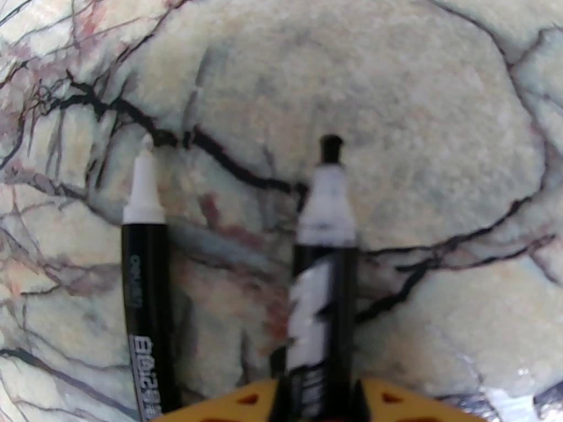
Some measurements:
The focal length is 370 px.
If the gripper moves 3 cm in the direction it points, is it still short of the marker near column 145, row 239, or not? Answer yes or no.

No.

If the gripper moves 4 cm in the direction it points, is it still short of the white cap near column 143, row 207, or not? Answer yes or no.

No.

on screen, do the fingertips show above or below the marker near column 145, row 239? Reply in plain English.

In the image, the fingertips are below the marker near column 145, row 239.

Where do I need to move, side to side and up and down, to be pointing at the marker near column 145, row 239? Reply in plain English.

4.1 cm to the left and 3.5 cm up.

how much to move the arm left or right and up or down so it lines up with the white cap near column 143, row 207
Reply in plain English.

Shift 4.3 cm to the left and 4.1 cm up.

